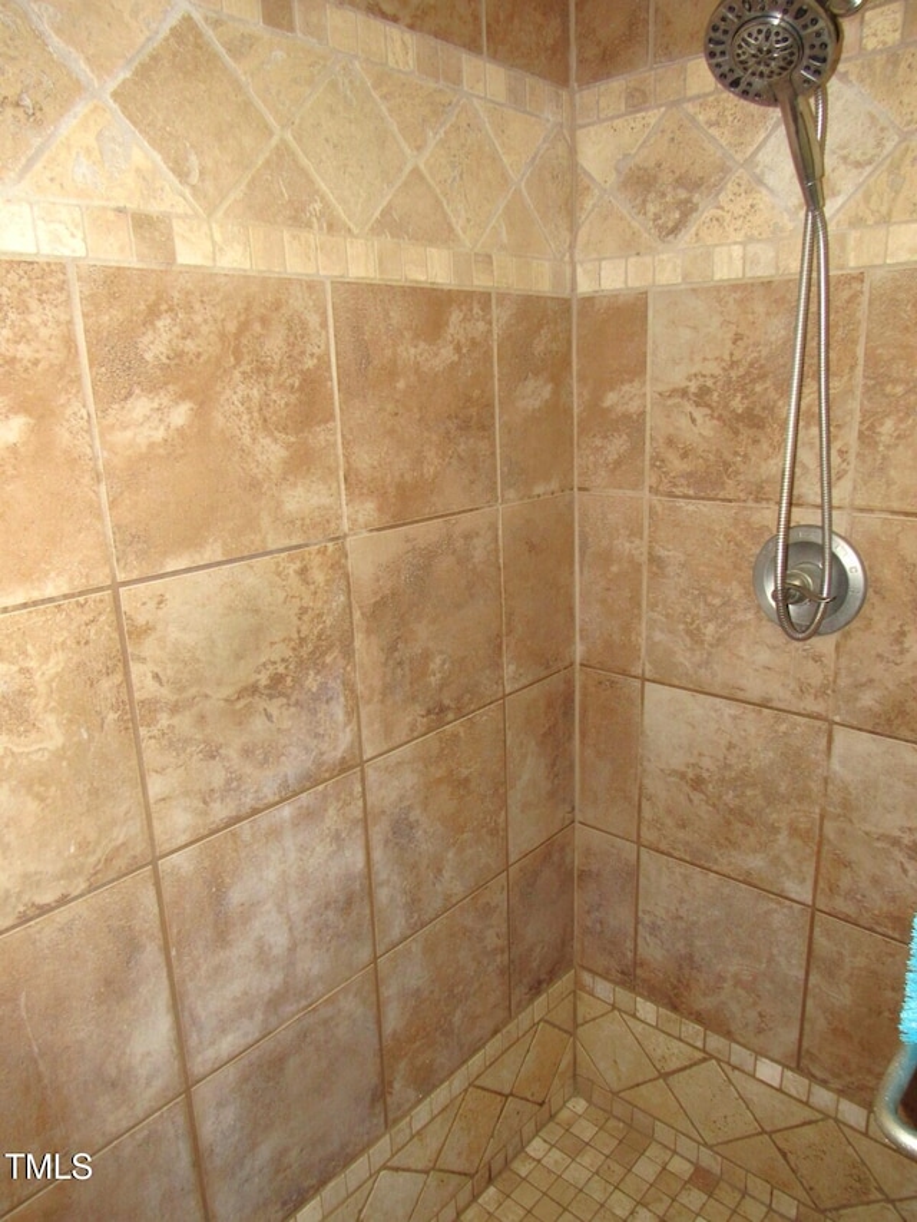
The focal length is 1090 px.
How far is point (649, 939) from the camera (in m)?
1.923
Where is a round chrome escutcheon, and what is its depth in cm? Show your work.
Location: (811, 578)
Edge pixels: (757, 559), (864, 598)
Size in pixels = sqrt((864 - 757)^2 + (598 - 559)^2) = 114 px
True size ≈ 16.4 cm
Depth = focal length * true size / size in pixels = 1090 * 16.4 / 114 = 156.8 cm
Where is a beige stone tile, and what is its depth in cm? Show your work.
Location: (212, 414)
Edge pixels: (181, 274), (241, 555)
Size in pixels = sqrt((241 - 181)^2 + (555 - 274)^2) = 287 px
True size ≈ 33.6 cm
Depth = focal length * true size / size in pixels = 1090 * 33.6 / 287 = 127.6 cm
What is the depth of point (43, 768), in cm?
120.4
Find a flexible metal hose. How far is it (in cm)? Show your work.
Location: (791, 424)
Edge pixels: (800, 639), (821, 89)
Size in pixels = sqrt((821 - 800)^2 + (639 - 89)^2) = 550 px
True size ≈ 72.7 cm
Depth = focal length * true size / size in pixels = 1090 * 72.7 / 550 = 144.1 cm
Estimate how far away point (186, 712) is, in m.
1.314
